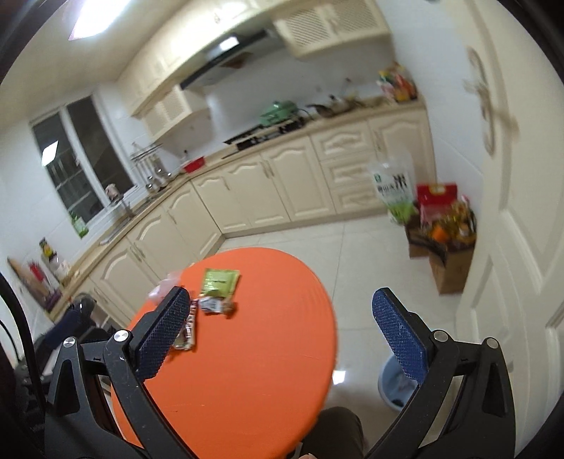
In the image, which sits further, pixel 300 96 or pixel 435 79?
pixel 300 96

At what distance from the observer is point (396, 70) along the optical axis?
0.97 meters

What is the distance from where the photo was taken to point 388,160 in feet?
4.04

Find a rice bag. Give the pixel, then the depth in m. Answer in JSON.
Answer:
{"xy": [395, 191], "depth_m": 1.244}

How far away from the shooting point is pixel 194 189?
190.3cm

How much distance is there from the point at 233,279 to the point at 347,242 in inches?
45.10

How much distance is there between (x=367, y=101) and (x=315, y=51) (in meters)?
0.53

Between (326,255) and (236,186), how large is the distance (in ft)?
2.97

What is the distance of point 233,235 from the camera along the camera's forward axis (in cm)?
211.6

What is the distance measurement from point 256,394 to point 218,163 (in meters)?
1.69

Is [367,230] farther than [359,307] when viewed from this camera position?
Yes

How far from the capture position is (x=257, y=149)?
149.5 cm

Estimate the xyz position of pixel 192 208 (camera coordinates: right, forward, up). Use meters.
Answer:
(-0.792, 1.855, 0.171)

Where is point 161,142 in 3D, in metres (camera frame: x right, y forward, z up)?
(-1.413, 2.182, 1.018)

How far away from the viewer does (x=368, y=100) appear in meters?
1.27

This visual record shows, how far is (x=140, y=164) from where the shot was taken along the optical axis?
6.400 feet

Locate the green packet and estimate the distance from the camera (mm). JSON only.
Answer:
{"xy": [219, 281], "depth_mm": 444}

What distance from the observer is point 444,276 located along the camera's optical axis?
2.440 feet

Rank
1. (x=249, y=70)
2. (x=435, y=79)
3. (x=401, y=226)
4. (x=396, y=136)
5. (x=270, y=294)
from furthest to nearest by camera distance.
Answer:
(x=249, y=70) → (x=401, y=226) → (x=396, y=136) → (x=435, y=79) → (x=270, y=294)
